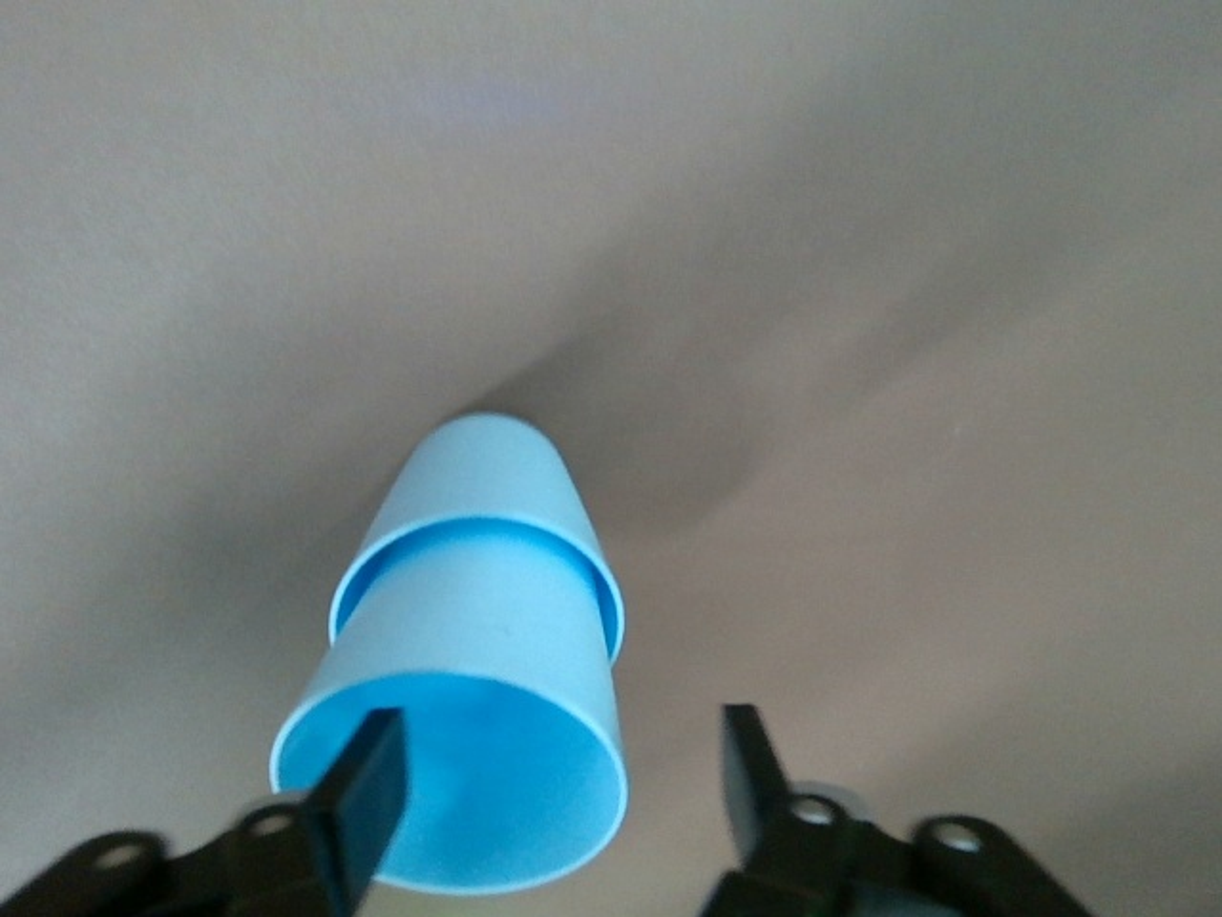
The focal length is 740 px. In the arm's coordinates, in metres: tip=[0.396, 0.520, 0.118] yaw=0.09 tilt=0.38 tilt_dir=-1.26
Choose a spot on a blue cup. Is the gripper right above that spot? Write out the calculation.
Blue cup: pixel (478, 610)
Going straight down, the gripper lands at: (553, 480)
Error right in the image ≈ -0.016 m
Error up in the image ≈ 0.032 m (measured in the arm's xy plane; from this camera angle, the point appears below the landing spot)
Image right, in the arm's axes = (cos(yaw), sin(yaw)) = (cos(0.09), sin(0.09)) = (0.996, 0.090)
Image up, in the arm's axes = (-sin(yaw), cos(yaw)) = (-0.090, 0.996)
Move = error right × image right + error up × image up = -0.016 × (0.996, 0.090) + 0.032 × (-0.090, 0.996) = (-0.019, 0.030) m
Target = tip + move = (0.396, 0.520) + (-0.019, 0.030) = (0.377, 0.550) m
Length of the move = √((-0.019)² + 0.030²) = 0.036 m
Lined up (within 0.02 m)? 0.036 ≥ 0.02, so no
